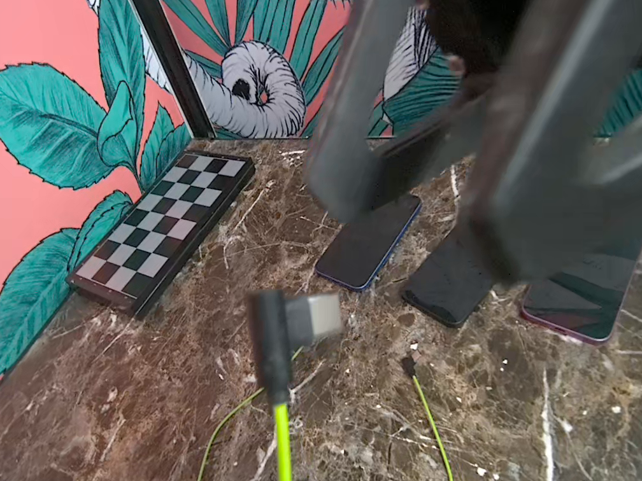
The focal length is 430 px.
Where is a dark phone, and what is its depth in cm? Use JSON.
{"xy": [448, 285], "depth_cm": 44.2}
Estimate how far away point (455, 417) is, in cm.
36.5
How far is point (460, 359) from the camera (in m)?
0.40
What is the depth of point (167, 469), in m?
0.41
